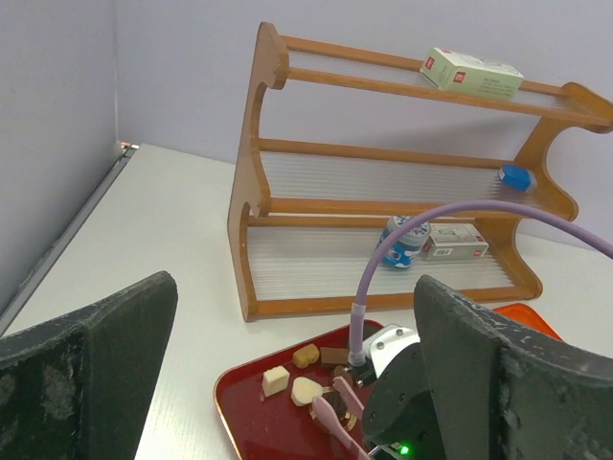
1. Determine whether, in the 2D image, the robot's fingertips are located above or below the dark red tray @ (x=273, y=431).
above
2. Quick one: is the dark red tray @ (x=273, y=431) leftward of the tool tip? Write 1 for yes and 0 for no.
1
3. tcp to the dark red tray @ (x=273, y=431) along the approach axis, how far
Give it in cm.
approximately 2.9 cm
